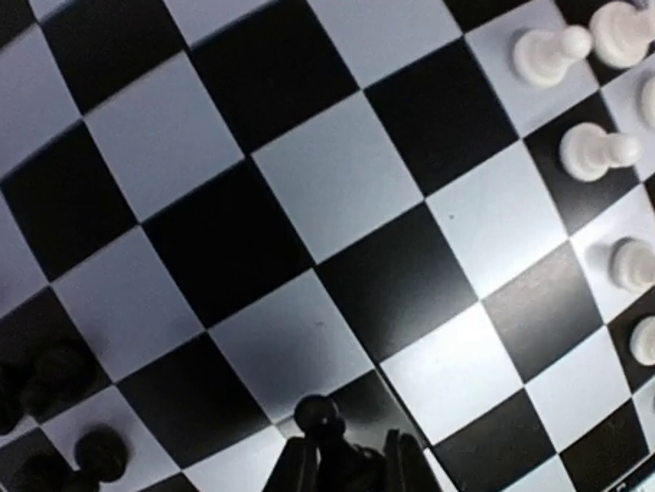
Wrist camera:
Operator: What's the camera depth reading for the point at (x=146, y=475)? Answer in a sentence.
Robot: The photo places the point at (x=146, y=475) at a depth of 127 millimeters.
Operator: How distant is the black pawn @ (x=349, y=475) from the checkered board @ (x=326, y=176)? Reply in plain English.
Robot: Straight-line distance, the checkered board @ (x=326, y=176) to the black pawn @ (x=349, y=475): 69 millimeters.
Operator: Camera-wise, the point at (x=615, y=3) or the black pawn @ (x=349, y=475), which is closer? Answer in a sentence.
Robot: Of the point at (x=615, y=3) and the black pawn @ (x=349, y=475), the camera is closer to the black pawn @ (x=349, y=475).
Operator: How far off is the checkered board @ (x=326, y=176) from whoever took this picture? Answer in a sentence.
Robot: Along the camera's viewing axis, the checkered board @ (x=326, y=176) is 120 millimeters out.
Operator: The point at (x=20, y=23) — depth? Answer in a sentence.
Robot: The camera sees the point at (x=20, y=23) at a depth of 108 millimeters.
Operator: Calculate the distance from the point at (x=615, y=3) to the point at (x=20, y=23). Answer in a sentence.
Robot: The direct distance between the point at (x=615, y=3) and the point at (x=20, y=23) works out to 168 millimeters.
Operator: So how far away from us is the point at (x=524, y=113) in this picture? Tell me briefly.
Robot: The point at (x=524, y=113) sits 121 millimeters from the camera.
